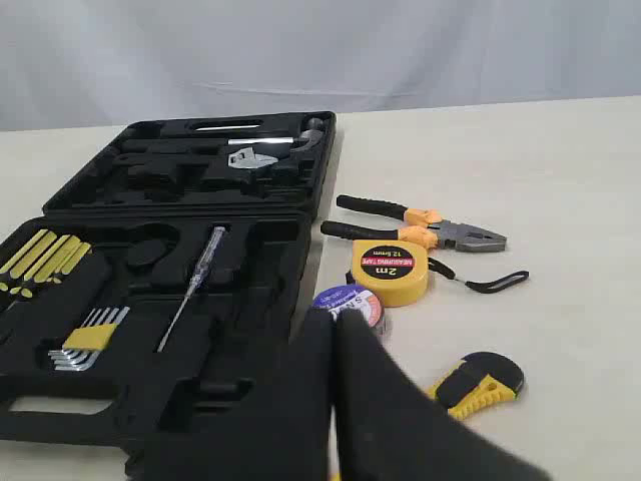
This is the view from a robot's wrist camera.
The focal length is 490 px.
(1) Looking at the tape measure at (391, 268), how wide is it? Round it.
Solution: 2 inches
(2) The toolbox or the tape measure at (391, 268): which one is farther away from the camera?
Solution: the toolbox
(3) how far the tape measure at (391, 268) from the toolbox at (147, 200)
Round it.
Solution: 10 inches
